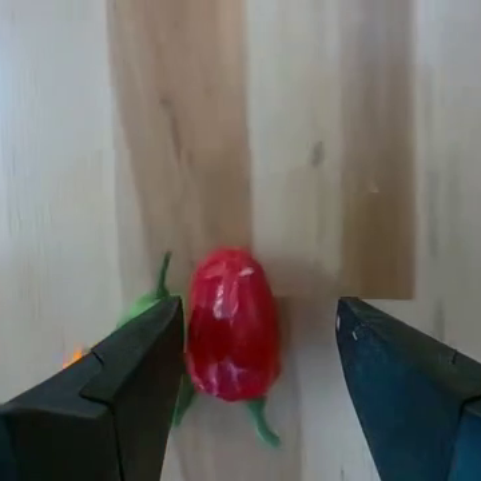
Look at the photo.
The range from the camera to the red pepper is 10.9 cm.
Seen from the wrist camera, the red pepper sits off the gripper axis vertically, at 0.2 cm down.
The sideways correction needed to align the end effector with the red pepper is 0.8 cm left.
